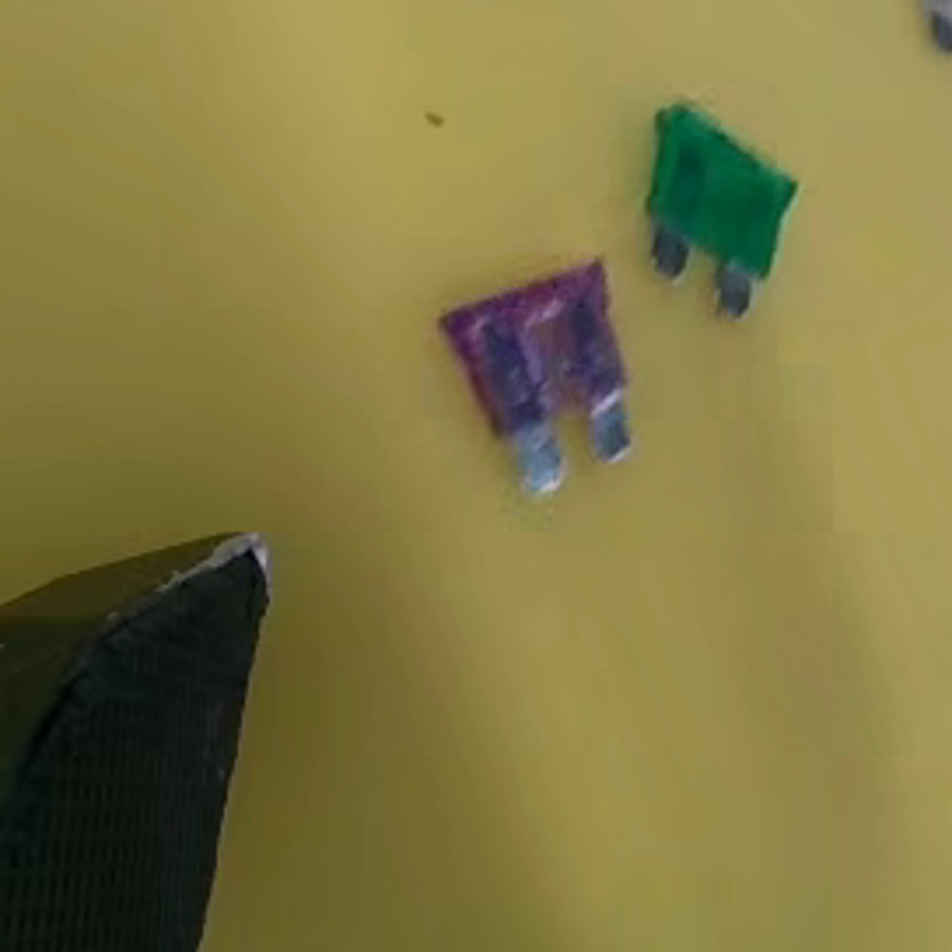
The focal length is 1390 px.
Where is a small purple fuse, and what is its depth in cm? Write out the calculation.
Location: (533, 344)
Opposite edges: (518, 290), (603, 459)
Size in the image = √((603 − 518)² + (459 − 290)²) = 189 px
True size ≈ 1.9 cm
Distance = focal length × true size / size in the image = 1390 × 1.9 / 189 = 14.0 cm
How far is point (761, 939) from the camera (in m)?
0.138
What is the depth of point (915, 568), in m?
0.167
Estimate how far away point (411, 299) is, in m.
0.128
